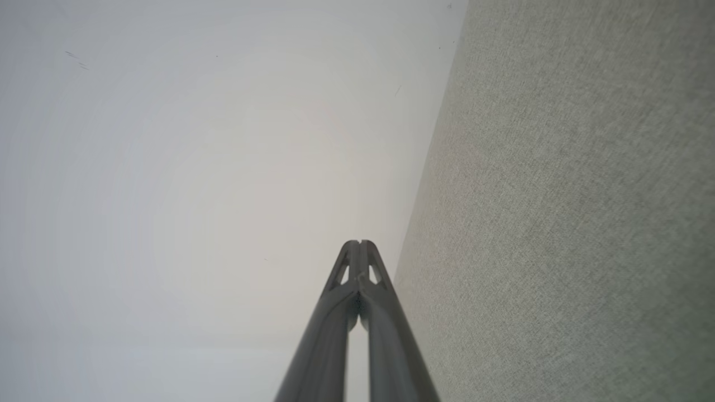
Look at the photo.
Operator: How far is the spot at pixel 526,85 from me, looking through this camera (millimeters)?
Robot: Looks like 185 millimeters.
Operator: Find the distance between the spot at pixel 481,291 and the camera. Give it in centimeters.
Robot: It's roughly 22.1 centimeters from the lens.
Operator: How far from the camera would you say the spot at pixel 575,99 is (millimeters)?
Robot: That's 144 millimeters.
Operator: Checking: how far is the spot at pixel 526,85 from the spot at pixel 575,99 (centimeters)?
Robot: Roughly 4.7 centimeters.
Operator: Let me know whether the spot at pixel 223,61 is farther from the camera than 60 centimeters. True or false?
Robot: false
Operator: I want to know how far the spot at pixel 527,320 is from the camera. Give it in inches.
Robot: 6.7 inches from the camera.
